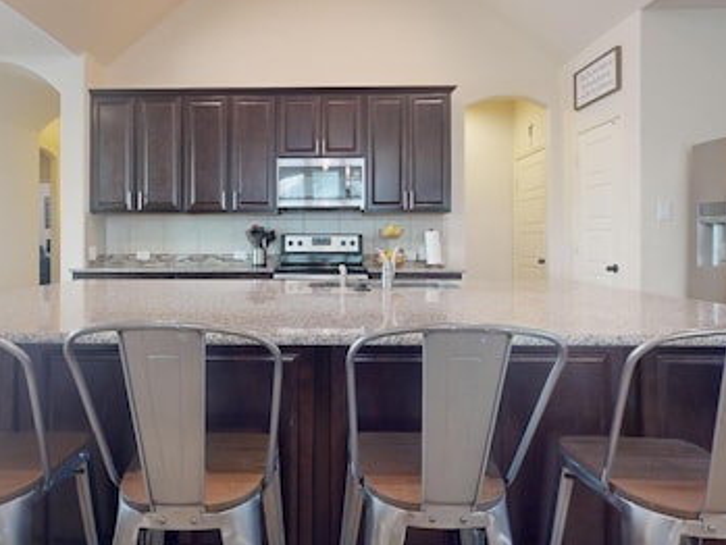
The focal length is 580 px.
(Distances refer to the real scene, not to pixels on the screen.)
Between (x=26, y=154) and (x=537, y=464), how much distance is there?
18.3 ft

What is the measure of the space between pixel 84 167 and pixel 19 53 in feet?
3.19

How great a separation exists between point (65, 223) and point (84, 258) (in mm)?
314

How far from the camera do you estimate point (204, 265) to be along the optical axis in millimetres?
4768

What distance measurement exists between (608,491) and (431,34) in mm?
4284

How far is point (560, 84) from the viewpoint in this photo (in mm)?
4962

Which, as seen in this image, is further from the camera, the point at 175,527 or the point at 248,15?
the point at 248,15

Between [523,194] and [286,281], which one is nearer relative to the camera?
[286,281]

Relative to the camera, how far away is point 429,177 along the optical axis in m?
4.61

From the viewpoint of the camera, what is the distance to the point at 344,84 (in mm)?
4829

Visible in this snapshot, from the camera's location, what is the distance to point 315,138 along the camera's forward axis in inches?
179

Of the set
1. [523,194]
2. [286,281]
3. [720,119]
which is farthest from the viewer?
[523,194]

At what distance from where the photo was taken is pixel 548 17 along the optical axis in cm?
447

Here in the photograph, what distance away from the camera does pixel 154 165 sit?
14.7 ft

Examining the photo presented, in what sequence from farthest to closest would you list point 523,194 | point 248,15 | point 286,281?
1. point 523,194
2. point 248,15
3. point 286,281

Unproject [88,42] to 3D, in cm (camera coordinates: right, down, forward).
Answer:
(-211, -176, 421)

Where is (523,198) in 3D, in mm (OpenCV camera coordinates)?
(1569, -750, 5944)

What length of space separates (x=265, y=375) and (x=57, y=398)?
0.65 m

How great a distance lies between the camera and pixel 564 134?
4.98m

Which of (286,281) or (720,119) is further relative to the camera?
(720,119)

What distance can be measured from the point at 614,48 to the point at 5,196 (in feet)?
17.0

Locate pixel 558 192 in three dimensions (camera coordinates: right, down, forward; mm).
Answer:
(1635, -692, 5085)

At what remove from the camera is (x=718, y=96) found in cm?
381
